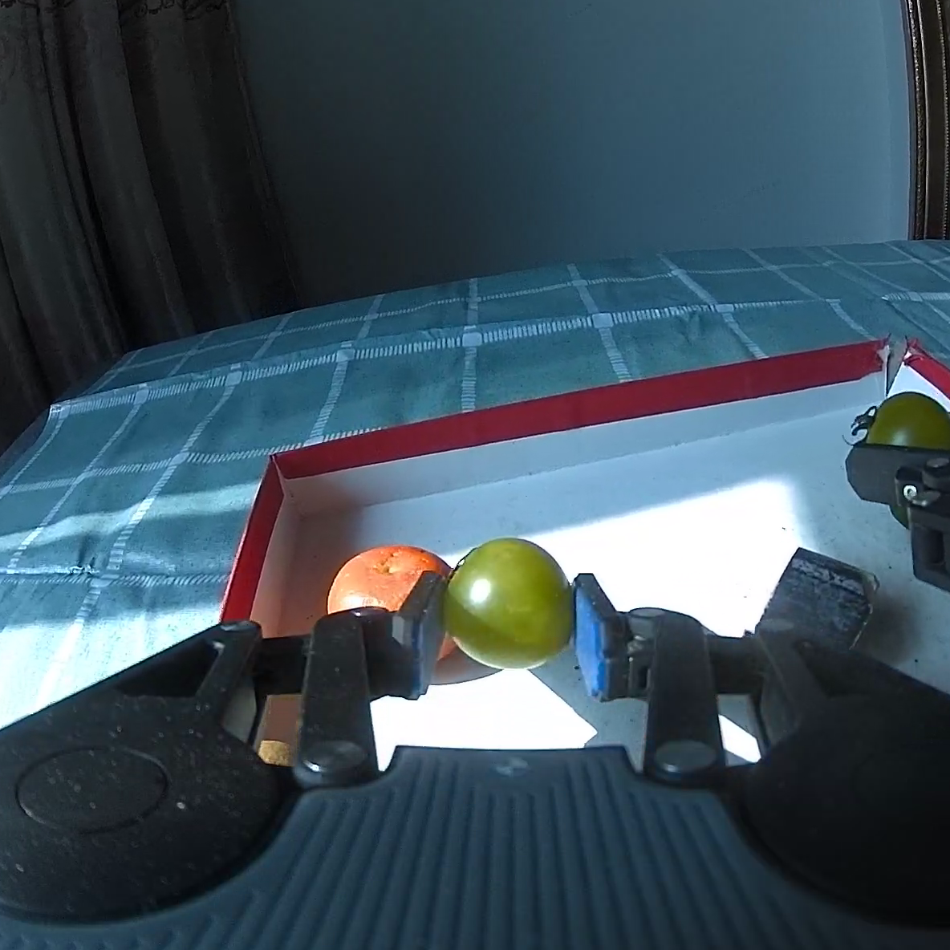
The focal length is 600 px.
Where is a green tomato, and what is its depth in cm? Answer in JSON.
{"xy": [507, 606], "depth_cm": 13.4}
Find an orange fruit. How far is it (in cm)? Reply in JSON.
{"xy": [377, 577], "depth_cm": 17.7}
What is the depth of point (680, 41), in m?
0.819
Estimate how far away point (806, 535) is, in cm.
21.2
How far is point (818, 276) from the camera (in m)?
0.460
